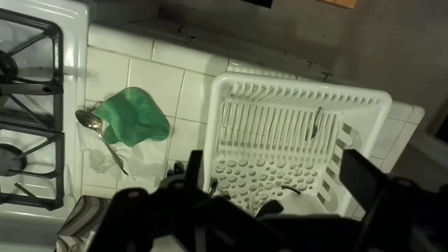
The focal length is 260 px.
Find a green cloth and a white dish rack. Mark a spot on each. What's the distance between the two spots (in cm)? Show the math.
Green cloth: at (131, 113), depth ≈ 55.5 cm
White dish rack: at (265, 155), depth ≈ 62.8 cm
Offset across the image ≈ 31.6 cm
Depth offset = 62.8 − 55.5 = 7.3 cm
Distance = √(offset across the image² + depth offset²) = √(31.6² + 7.3²) = 32.4 cm
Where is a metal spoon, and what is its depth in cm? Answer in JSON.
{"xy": [89, 120], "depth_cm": 55.0}
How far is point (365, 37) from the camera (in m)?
1.496
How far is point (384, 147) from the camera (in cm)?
66.7
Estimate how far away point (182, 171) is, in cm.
63.6
